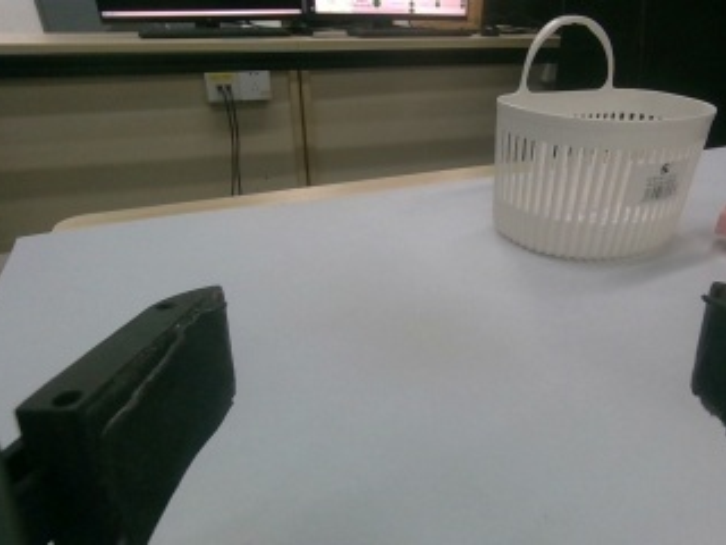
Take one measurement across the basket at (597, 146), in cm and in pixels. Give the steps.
Actual size ≈ 14.2 cm
Edge pixels: (498, 113), (691, 179)
Apparent size = √((691 − 498)² + (179 − 113)²) = 204 px
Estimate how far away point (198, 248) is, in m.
0.360
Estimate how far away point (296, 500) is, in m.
0.183
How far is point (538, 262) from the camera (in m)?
0.348
